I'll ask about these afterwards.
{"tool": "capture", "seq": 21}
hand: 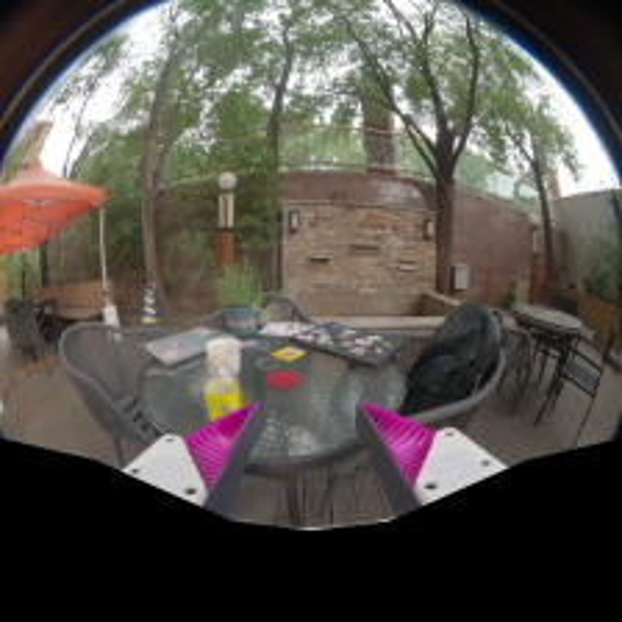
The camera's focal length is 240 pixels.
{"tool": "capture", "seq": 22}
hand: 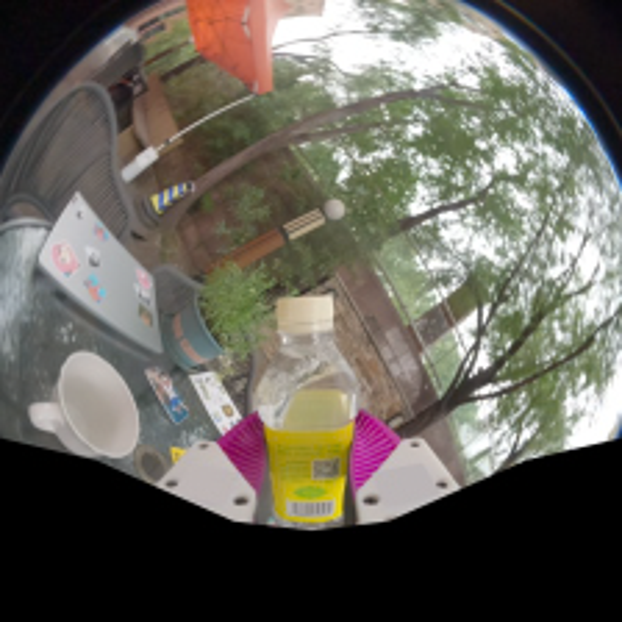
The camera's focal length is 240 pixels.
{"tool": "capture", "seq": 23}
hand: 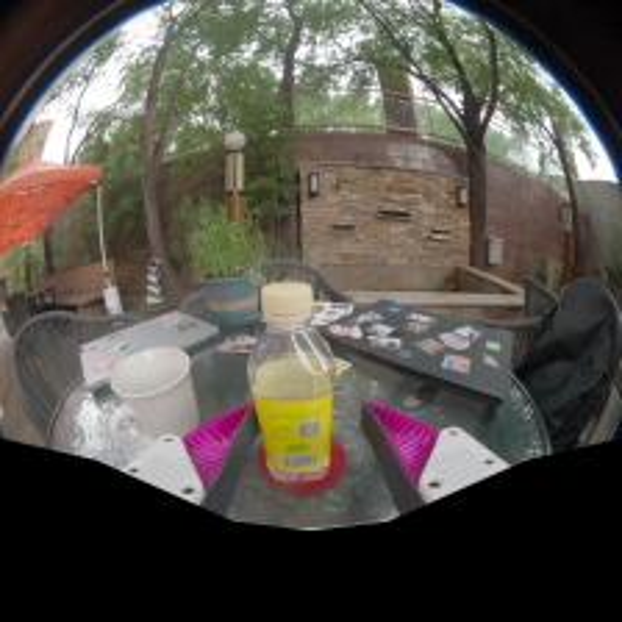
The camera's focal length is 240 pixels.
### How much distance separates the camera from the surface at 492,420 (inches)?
8.6 in

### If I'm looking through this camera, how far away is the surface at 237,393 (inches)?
12.3 in

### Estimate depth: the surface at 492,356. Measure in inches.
12.4 in

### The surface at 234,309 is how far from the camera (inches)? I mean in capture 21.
35.4 in

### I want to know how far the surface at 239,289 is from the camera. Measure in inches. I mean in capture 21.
36.3 in

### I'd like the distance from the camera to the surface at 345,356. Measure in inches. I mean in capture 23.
16.0 in

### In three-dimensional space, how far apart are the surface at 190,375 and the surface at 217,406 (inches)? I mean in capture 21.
11.8 in

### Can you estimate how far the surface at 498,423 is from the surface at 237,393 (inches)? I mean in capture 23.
14.1 in

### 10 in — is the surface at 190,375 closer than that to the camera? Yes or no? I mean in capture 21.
no

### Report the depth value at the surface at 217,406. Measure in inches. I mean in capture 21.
13.7 in

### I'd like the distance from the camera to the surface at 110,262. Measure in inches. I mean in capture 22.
12.1 in

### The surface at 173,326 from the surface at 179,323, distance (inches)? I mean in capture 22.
0.7 in

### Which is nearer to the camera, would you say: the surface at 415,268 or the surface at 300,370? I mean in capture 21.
the surface at 300,370

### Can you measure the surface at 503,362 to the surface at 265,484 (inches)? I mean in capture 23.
15.1 in

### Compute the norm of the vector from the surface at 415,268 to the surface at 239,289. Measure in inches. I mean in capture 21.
139.6 in

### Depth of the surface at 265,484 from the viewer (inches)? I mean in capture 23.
7.0 in

